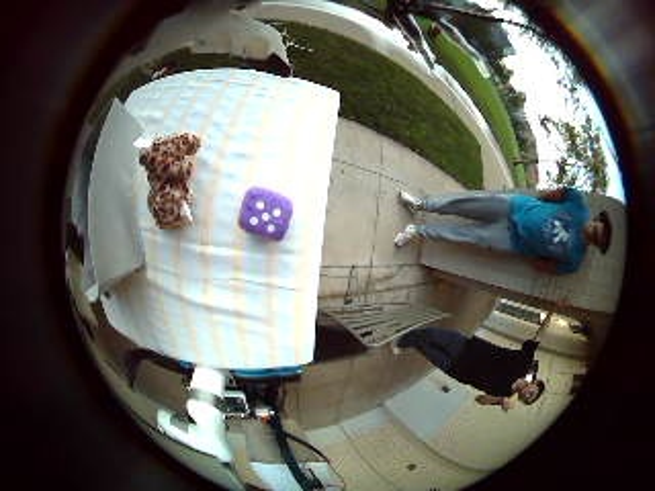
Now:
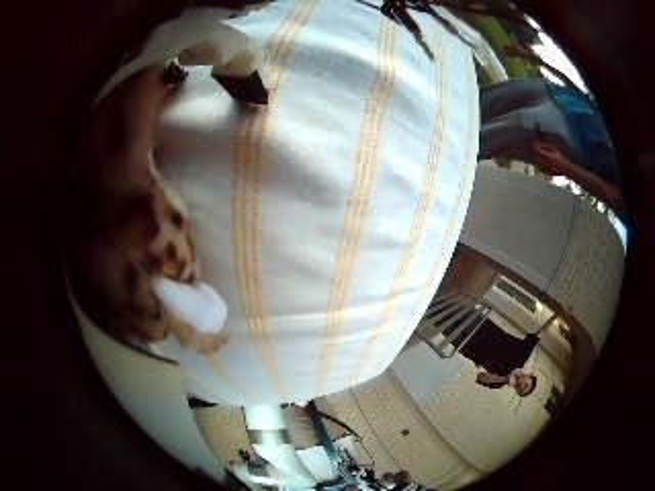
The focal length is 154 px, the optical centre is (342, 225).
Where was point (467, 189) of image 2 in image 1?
[318, 194]
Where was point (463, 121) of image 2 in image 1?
[307, 159]
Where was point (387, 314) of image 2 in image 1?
[270, 265]
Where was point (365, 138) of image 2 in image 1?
[244, 178]
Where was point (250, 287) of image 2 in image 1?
[205, 227]
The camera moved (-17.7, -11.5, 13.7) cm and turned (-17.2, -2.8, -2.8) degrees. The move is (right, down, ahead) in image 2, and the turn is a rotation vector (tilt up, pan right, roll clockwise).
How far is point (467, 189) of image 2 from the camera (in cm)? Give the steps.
Same point in image 1: (318, 194)
Lens distortion: too large to triangulate
Depth by eye ≈ 14.7 cm
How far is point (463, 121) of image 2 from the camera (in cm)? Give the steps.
Same point in image 1: (307, 159)
Lens distortion: too large to triangulate
Depth by eye ≈ 11.3 cm
